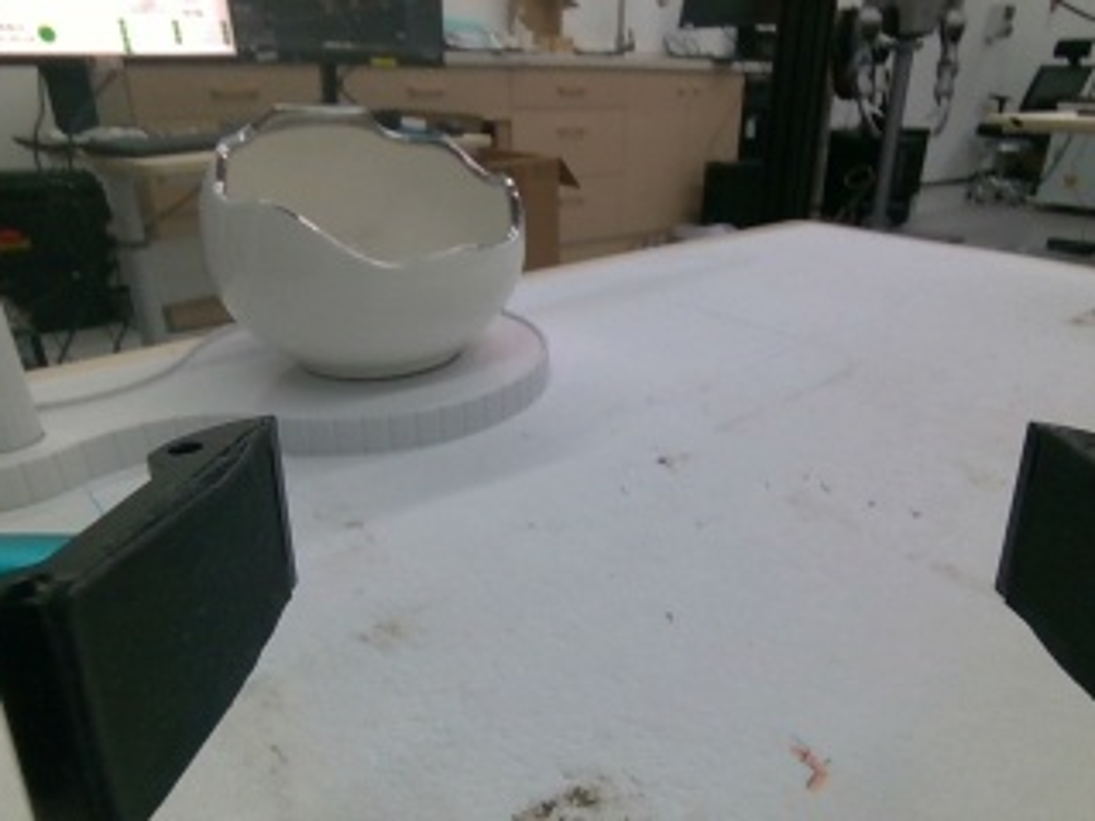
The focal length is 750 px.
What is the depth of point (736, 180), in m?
3.303
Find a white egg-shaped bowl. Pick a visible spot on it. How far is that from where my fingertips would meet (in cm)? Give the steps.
Where the fingertips would meet: at (633, 458), depth ≈ 11.4 cm
White egg-shaped bowl: at (358, 225), depth ≈ 35.9 cm
Ahead = object depth - fingertip depth = 35.9 - 11.4 = 24.5 cm
Right of the fingertips ≈ -11.2 cm
Down from the fingertips ≈ -9.6 cm
Straight-line distance = sqrt(ahead^2 + right^2 + down^2) = sqrt(24.5^2 + (-11.2)^2 + (-9.6)^2) = 28.6 cm
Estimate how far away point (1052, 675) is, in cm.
18.5
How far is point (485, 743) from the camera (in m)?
0.164
